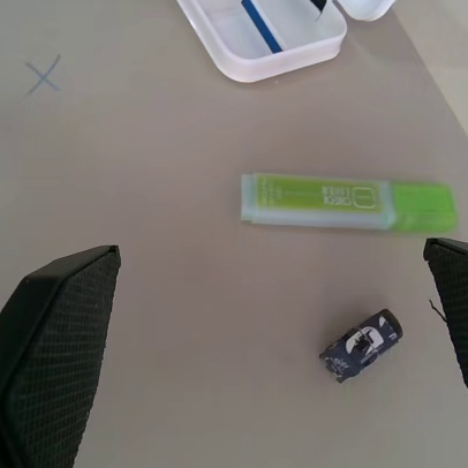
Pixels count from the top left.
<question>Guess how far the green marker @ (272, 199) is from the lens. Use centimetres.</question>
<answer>That's 25.0 centimetres.</answer>
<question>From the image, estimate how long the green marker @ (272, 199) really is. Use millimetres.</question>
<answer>Best guess, 125 millimetres.</answer>
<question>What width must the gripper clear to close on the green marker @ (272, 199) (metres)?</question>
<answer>Looks like 0.027 metres.</answer>
